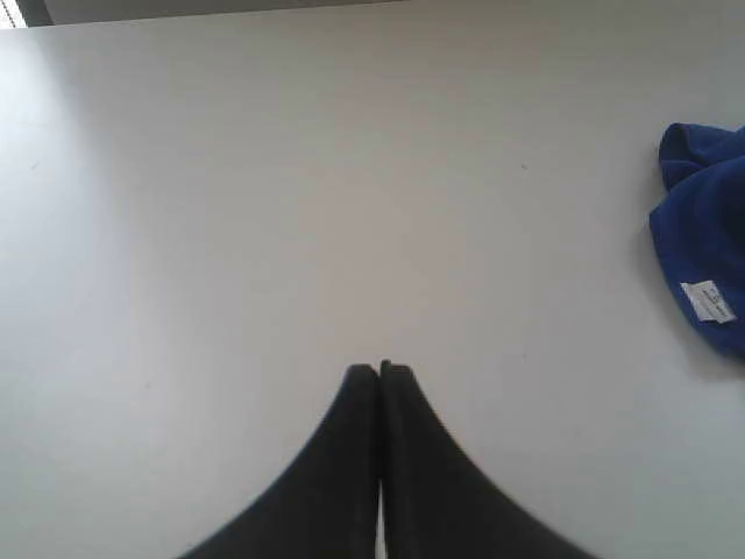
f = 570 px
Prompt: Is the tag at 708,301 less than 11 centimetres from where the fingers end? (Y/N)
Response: N

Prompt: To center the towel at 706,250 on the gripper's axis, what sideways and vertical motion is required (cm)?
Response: The gripper should go 17.8 centimetres right and 3.6 centimetres down.

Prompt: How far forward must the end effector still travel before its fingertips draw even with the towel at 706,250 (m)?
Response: I'd say 0.191 metres.

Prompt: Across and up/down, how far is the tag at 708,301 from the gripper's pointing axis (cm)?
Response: In the tool frame, pointing the fingers straight at the tag at 708,301 calls for a shift of 16.8 centimetres right and 5.3 centimetres down.

